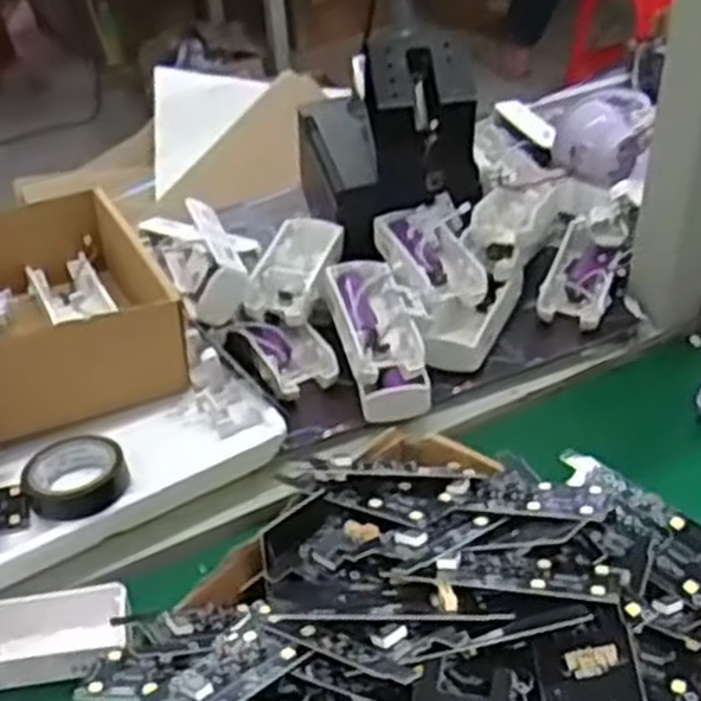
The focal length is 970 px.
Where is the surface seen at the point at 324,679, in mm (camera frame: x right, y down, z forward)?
(-11, 143, 406)

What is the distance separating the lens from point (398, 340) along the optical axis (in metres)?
0.638

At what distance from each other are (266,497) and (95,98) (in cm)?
243.3

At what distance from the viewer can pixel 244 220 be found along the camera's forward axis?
840 mm

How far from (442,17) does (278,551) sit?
8.387 feet

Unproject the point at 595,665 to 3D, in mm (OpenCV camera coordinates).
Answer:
(100, 128, 385)

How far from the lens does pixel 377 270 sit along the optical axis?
685 millimetres

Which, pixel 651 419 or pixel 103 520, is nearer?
pixel 103 520

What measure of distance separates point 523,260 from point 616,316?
0.254ft

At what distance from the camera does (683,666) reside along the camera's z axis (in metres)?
0.417

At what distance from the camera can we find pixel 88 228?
739 mm

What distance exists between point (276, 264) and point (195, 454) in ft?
0.542

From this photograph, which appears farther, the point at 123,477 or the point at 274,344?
the point at 274,344

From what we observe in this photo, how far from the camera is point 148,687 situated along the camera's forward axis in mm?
404

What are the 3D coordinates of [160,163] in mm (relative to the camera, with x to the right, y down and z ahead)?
(-317, -304, 1672)

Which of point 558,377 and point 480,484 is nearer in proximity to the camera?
point 480,484

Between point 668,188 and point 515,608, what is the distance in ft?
1.144

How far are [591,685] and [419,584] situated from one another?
84 millimetres

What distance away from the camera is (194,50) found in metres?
2.568

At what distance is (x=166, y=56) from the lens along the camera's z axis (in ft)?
8.311

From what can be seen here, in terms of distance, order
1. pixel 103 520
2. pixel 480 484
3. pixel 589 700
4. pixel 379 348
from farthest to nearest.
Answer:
pixel 379 348, pixel 103 520, pixel 480 484, pixel 589 700

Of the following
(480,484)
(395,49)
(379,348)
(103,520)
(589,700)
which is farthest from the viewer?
(395,49)

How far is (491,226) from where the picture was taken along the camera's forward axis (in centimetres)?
72.2
